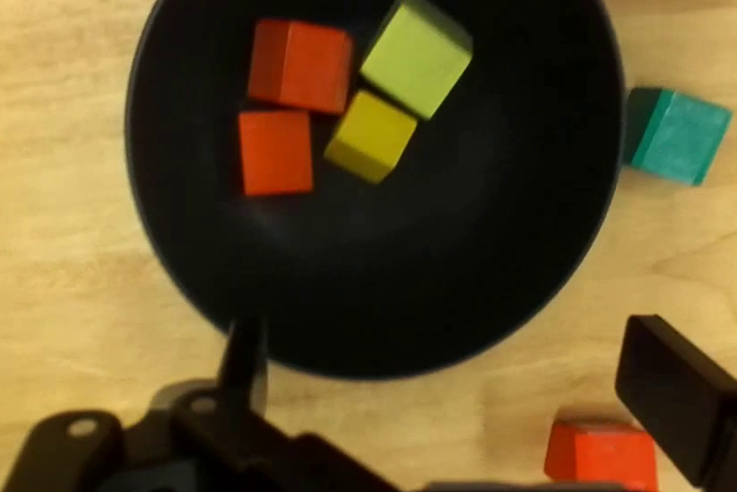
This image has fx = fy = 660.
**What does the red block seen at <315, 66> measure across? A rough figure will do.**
From the image, the width of the red block seen at <315, 66> is estimated at 4 cm.

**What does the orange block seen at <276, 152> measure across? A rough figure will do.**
From the image, the width of the orange block seen at <276, 152> is estimated at 3 cm.

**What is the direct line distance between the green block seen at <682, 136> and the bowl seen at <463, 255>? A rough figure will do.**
Measured point to point, the green block seen at <682, 136> and the bowl seen at <463, 255> are 10 cm apart.

